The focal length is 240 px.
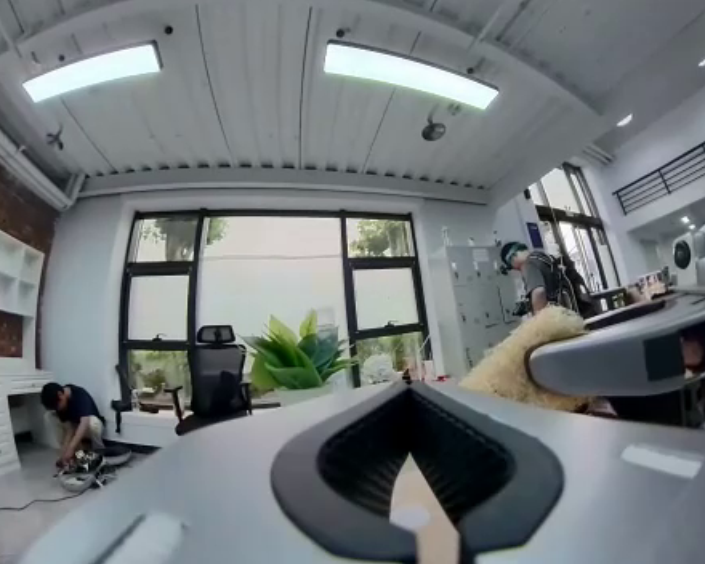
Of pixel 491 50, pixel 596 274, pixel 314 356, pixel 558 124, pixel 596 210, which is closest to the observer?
pixel 314 356

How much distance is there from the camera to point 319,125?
2033 mm

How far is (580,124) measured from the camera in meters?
1.469

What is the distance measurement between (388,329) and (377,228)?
1308 millimetres

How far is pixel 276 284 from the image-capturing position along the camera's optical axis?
2765 mm

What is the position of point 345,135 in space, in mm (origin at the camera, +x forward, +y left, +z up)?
(2170, 120, 1436)

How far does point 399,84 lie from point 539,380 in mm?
1726

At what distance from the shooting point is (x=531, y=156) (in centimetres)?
221.2

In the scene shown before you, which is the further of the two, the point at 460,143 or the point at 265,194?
the point at 265,194

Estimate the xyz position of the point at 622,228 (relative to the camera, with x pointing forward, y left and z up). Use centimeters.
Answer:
(424.0, -778.1, 148.3)

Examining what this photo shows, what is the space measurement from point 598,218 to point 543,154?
5.070m

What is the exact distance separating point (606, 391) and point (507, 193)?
12.036 feet

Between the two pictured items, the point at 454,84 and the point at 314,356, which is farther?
the point at 454,84

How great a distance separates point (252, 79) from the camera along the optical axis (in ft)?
4.901

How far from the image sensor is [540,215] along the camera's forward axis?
3.806 m

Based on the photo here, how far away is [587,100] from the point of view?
1233mm

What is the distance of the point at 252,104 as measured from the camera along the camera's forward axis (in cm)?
174.0

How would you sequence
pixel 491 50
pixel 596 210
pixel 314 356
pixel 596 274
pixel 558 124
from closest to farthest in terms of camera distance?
pixel 314 356 → pixel 491 50 → pixel 558 124 → pixel 596 274 → pixel 596 210

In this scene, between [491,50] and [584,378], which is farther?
[491,50]

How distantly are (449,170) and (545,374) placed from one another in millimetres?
3195

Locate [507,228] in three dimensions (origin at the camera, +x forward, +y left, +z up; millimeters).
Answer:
(3169, -2364, 826)

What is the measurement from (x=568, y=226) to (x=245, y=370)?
6479 mm

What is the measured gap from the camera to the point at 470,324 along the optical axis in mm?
2203
